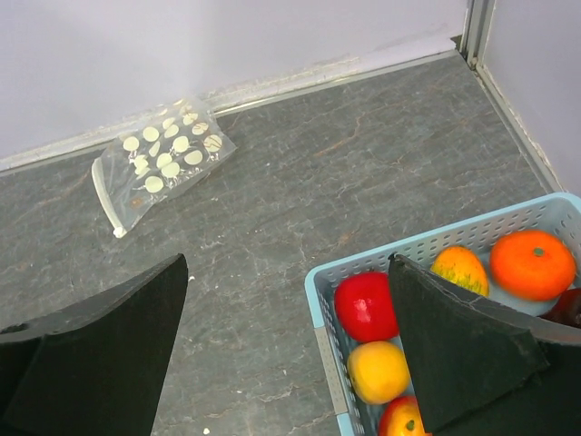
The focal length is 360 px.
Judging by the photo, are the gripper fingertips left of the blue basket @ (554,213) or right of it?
left
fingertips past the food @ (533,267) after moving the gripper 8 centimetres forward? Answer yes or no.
no
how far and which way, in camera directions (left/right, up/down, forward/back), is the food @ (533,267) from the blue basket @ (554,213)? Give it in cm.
left by 3.6 centimetres, down by 5.6 centimetres, back by 1.9 centimetres
